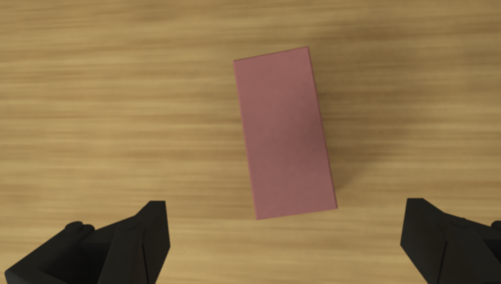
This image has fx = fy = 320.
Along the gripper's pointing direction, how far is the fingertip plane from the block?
about 2.2 inches
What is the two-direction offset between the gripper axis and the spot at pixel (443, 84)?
4.4 inches to the right and 1.2 inches up
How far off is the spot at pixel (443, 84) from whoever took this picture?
about 8.3 inches
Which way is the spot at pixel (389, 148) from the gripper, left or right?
right
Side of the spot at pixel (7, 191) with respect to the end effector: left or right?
left
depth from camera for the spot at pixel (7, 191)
about 9.4 inches
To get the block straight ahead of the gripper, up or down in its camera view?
up
